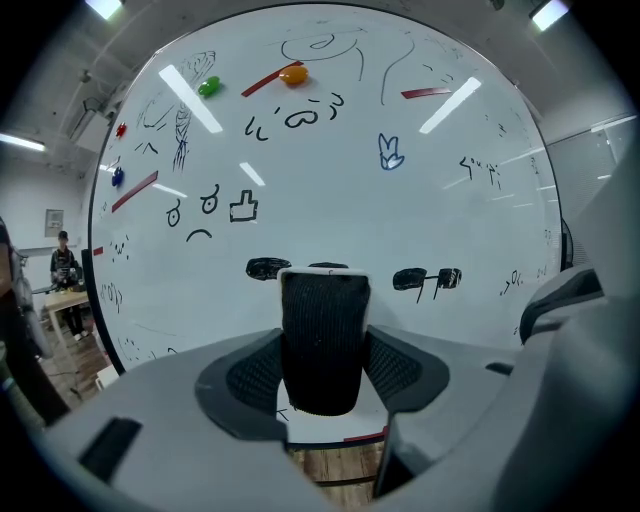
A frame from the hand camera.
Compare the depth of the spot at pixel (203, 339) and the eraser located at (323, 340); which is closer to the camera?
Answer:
The eraser located at (323, 340)
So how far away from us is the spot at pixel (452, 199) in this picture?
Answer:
11.5 centimetres
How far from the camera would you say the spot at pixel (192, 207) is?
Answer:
10.9 centimetres
